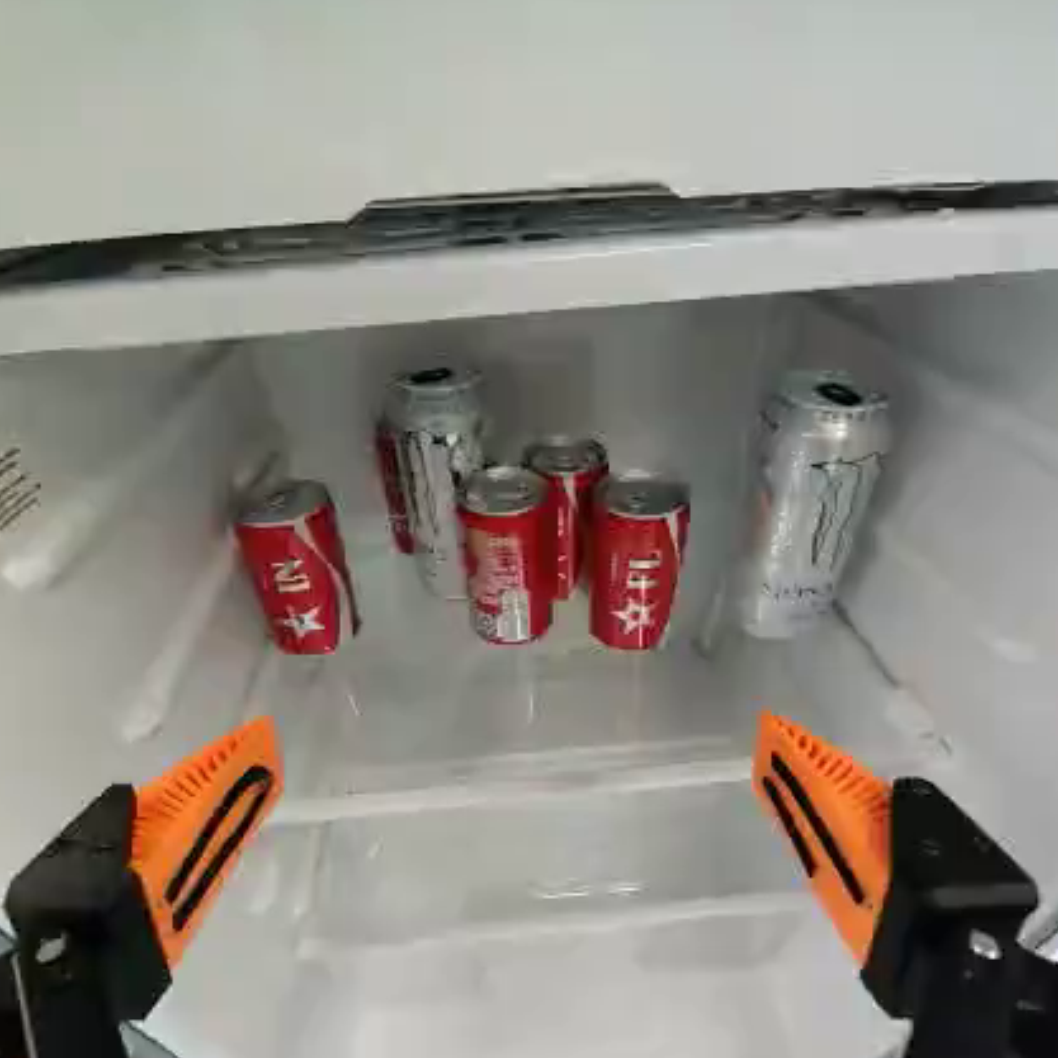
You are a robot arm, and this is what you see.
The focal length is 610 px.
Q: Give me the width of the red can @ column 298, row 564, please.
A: Around 5.6 centimetres
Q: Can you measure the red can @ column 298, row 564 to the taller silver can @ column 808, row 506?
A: Around 28.7 centimetres
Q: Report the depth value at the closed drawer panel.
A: Around 13.9 centimetres
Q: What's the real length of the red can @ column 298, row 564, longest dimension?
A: Around 10.8 centimetres
